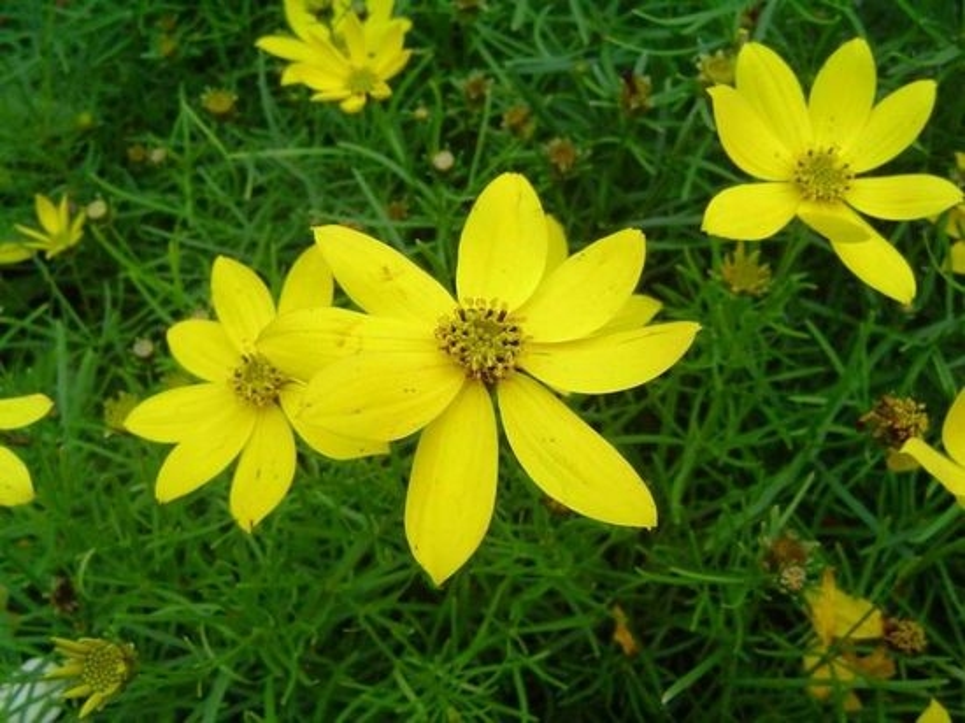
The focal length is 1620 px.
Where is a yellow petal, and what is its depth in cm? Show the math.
Location: (453, 485)
Edges: (434, 581), (474, 385)
Size in pixels = sqrt((474 - 434)**2 + (581 - 385)**2) = 200 px
True size ~ 2.3 cm
Depth = focal length * true size / size in pixels = 1620 * 2.3 / 200 = 18.6 cm
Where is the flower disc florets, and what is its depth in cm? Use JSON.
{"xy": [481, 339], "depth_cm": 19.3}
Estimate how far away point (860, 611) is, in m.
0.237
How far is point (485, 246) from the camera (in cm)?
20.0
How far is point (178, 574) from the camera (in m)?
0.246
